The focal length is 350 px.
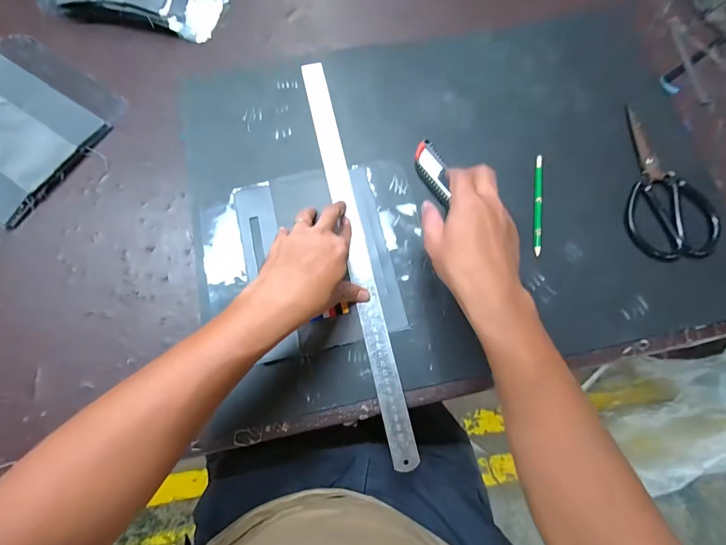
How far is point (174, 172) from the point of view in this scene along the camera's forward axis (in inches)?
17.85

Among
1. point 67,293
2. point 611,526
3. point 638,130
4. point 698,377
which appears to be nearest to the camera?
point 611,526

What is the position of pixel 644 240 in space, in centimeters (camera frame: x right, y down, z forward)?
(35.2, -4.0, 43.5)

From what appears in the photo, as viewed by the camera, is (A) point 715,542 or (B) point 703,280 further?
(A) point 715,542

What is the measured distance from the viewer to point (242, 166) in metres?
0.459

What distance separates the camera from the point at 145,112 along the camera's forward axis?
0.469m

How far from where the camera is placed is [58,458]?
229 millimetres

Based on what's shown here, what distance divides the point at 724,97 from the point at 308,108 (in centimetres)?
58.4

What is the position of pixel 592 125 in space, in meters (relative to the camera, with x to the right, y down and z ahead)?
(0.312, -0.199, 0.471)

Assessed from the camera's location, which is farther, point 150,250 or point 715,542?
point 715,542

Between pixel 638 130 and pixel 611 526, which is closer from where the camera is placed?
pixel 611 526

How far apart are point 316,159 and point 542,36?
15.98 inches

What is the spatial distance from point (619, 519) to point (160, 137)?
617 mm

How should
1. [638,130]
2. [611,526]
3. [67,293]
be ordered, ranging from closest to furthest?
[611,526] < [67,293] < [638,130]

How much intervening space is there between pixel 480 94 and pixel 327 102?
21.5 centimetres

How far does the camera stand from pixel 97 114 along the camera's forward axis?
467mm

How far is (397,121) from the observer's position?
18.78 inches

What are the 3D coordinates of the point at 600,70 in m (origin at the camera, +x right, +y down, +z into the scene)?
(0.348, -0.297, 0.510)

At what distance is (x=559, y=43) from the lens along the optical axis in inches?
20.89

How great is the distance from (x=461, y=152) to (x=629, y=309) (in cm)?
28.0

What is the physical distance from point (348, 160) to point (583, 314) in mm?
345

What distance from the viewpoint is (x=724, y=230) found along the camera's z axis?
43.2 centimetres

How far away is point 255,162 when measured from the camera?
461mm
